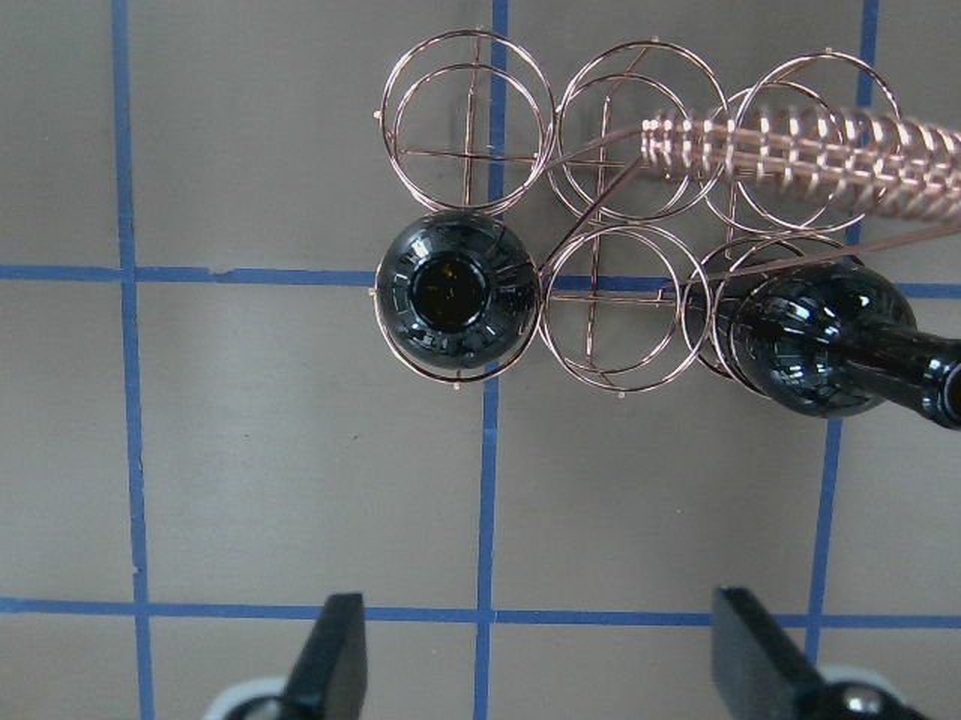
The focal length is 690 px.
To aim at the bottle seen at (458, 285), must I shift up or down in what my camera sees?

up

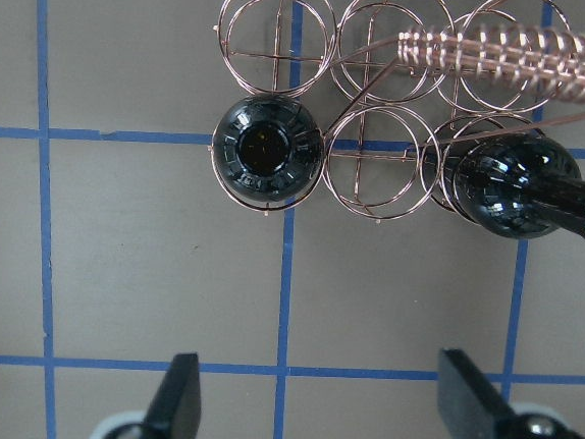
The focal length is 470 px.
To aim at the bottle seen at (516, 183), must I shift up or down in what my camera sees?

up

